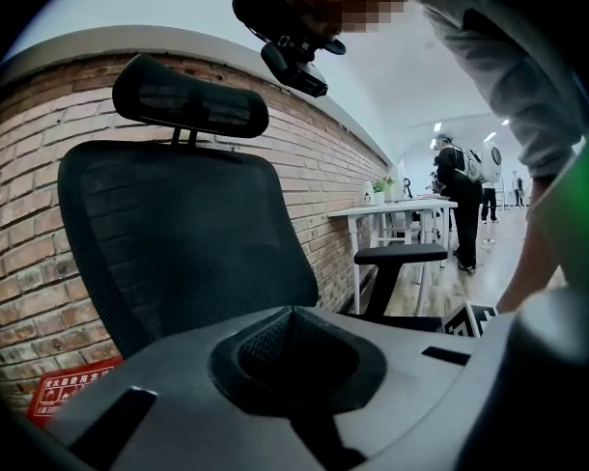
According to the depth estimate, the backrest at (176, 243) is 23 cm from the camera.
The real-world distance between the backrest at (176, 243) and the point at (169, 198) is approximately 10 cm.
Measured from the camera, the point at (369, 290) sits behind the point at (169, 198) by 91 cm.
